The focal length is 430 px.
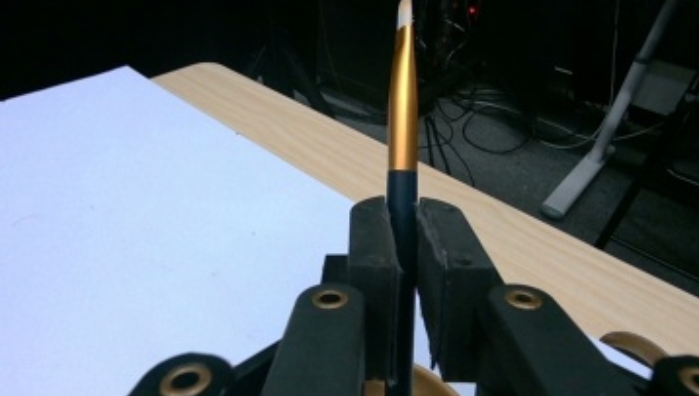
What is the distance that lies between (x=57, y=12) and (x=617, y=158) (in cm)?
173.6

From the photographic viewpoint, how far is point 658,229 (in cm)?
122.3

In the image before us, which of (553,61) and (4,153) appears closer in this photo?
(4,153)

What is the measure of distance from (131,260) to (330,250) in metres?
0.13

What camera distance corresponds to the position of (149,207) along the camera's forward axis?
1.017 ft

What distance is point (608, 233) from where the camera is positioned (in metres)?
0.93

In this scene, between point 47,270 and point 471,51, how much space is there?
179.4 centimetres

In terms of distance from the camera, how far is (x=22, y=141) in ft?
1.22

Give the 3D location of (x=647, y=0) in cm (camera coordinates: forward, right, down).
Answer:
(130.5, 93.9, -62.2)

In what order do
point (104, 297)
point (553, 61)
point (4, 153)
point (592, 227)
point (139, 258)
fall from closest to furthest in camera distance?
point (104, 297) < point (139, 258) < point (4, 153) < point (592, 227) < point (553, 61)

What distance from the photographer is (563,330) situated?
59mm

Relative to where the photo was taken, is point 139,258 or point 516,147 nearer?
point 139,258

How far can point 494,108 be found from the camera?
68.91 inches

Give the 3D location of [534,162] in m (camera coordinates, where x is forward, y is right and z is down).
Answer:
(1.464, 0.648, -0.123)

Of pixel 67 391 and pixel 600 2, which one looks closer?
pixel 67 391

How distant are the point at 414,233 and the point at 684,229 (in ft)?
4.95

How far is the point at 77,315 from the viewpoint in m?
0.24

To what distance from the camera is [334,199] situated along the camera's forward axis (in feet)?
1.05

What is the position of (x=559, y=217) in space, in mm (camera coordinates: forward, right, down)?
(1240, 628, 59)

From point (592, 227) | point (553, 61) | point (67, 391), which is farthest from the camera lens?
point (553, 61)

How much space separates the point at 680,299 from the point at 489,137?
137.3 cm

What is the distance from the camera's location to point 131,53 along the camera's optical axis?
119.2 centimetres

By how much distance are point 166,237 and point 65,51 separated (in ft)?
3.41
